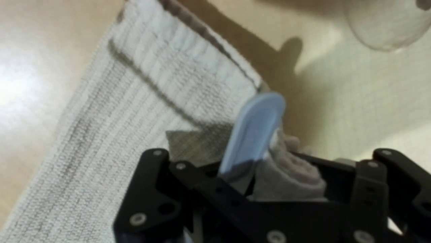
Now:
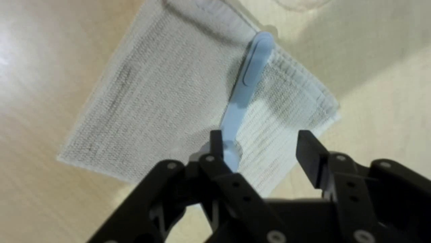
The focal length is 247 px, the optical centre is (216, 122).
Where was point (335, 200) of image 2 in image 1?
on the gripper
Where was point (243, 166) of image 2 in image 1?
hidden
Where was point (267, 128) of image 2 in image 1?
hidden
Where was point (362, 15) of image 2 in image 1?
out of view
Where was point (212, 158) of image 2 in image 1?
on the gripper
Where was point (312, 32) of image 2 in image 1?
[397, 74]
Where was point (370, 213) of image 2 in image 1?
on the gripper
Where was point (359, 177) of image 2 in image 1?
on the gripper
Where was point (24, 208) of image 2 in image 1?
out of view
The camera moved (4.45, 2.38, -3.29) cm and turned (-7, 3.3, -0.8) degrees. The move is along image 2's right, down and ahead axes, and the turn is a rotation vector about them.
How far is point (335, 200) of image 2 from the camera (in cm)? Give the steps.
In image 1: it moves with the camera, so can't triangulate
Depth ≈ 9.4 cm
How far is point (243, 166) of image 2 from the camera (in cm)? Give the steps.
In image 1: hidden, so can't triangulate
Depth ≈ 27.1 cm
